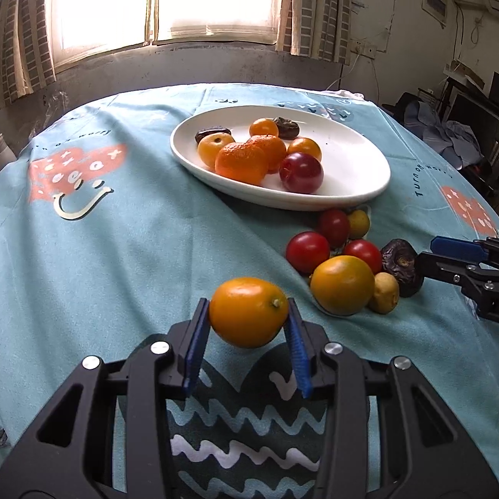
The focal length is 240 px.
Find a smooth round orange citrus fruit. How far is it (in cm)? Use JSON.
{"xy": [248, 317], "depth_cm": 9.8}
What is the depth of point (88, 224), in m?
0.18
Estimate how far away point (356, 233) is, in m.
0.19
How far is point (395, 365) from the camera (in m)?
0.06
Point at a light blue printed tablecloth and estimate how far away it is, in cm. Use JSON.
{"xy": [92, 250], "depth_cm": 16.0}
